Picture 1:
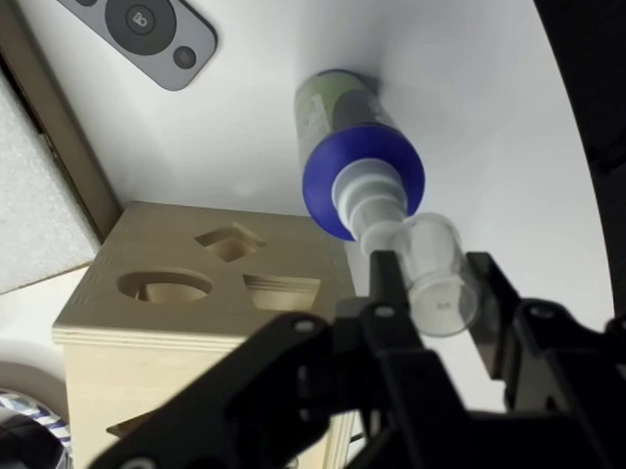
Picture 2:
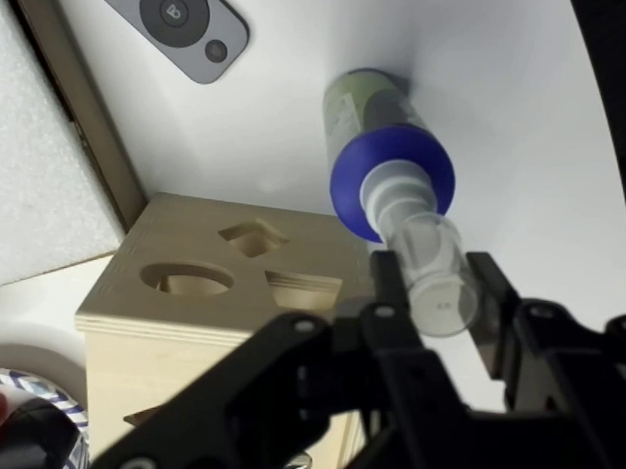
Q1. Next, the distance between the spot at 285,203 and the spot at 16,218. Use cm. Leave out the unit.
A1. 15.9

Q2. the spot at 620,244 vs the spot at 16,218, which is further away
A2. spot at 620,244

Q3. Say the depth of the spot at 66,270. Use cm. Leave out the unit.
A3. 38.7

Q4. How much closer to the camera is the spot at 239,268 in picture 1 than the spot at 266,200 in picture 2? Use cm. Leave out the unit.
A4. 6.9

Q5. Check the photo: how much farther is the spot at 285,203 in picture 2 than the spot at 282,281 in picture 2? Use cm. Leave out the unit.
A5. 7.8

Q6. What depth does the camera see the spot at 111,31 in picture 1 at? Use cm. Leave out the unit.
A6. 31.4

